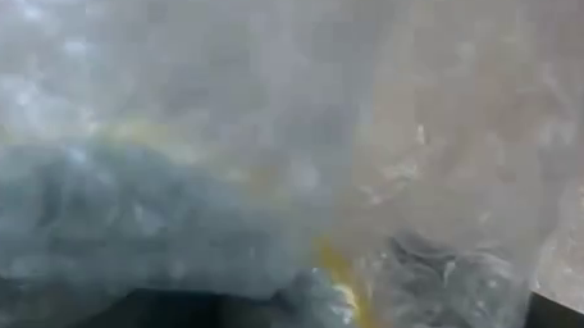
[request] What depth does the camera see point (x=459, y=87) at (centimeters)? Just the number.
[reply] 17.9
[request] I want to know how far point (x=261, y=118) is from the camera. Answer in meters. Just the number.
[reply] 0.164
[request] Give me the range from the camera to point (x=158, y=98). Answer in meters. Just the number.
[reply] 0.157
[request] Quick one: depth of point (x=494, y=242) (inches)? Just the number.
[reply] 6.6
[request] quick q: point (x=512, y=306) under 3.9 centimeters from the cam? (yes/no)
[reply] no
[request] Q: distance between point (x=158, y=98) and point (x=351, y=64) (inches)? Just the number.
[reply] 3.1
